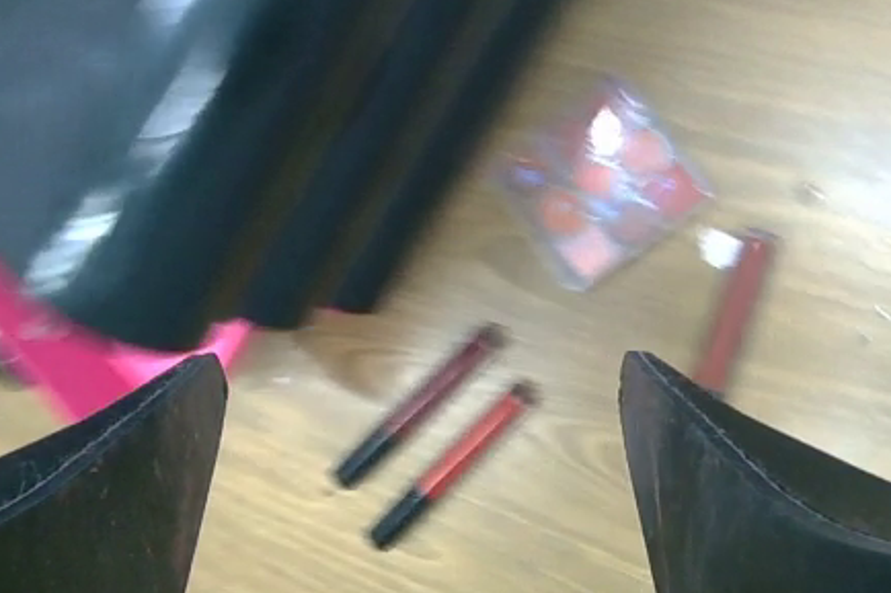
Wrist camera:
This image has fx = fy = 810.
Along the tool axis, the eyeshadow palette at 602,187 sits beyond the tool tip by 15.9 centimeters.
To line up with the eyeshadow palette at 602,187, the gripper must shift right.
